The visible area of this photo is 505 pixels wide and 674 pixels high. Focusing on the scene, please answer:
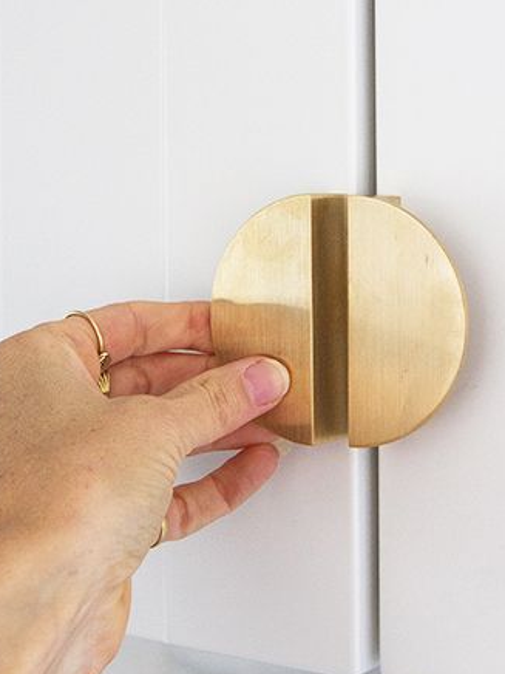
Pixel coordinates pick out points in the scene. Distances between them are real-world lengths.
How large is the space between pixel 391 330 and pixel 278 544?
0.42 ft

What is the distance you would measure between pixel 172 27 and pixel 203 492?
0.74ft

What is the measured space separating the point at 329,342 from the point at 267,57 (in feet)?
0.45

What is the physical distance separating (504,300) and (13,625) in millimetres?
237

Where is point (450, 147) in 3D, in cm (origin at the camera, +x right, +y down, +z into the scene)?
(8, -8, 51)

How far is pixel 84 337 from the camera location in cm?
58

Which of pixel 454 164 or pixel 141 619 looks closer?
pixel 454 164

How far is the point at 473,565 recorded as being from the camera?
53 cm

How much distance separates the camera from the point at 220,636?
598mm

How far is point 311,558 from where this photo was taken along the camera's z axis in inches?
22.3

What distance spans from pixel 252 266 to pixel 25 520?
15 cm

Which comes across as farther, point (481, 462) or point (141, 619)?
point (141, 619)

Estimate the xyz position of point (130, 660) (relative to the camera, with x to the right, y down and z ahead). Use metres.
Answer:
(-0.10, 0.27, 1.04)

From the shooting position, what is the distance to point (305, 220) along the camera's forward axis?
52cm

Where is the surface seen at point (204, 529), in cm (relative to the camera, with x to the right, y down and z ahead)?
(-2, 9, 60)

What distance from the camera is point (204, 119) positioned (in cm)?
58

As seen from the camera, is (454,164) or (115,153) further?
(115,153)

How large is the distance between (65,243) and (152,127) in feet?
0.27

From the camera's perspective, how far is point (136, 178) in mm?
601

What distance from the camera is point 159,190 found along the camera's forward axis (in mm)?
593

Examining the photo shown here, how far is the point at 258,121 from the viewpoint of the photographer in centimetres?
56
